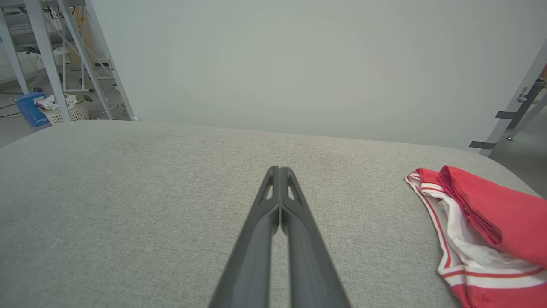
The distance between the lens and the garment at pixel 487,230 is 0.20 m.
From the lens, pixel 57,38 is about 1.94 m away.
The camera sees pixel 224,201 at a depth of 0.28 m.
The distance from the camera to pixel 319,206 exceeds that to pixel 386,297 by 0.09 m.
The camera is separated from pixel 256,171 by 0.33 m.
